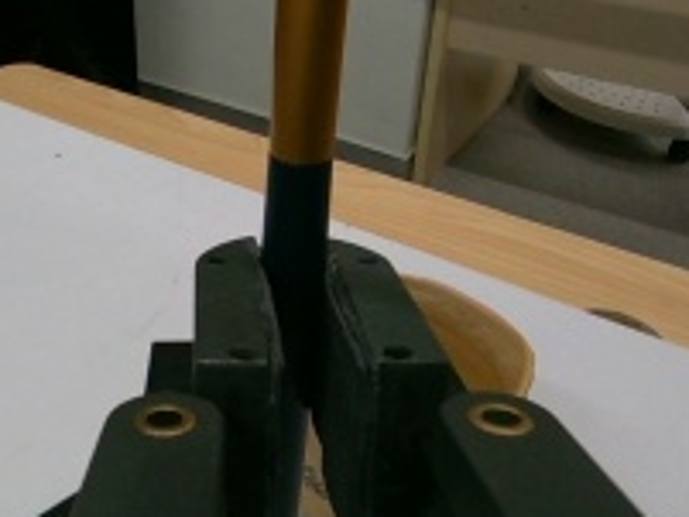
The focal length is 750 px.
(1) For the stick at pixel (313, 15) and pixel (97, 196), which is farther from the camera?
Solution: pixel (97, 196)
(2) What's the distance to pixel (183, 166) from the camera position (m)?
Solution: 0.512
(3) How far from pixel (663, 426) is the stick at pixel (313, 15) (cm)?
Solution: 29.9
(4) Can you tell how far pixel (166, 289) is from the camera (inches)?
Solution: 14.7
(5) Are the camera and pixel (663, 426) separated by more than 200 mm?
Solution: Yes
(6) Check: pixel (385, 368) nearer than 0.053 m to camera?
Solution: No
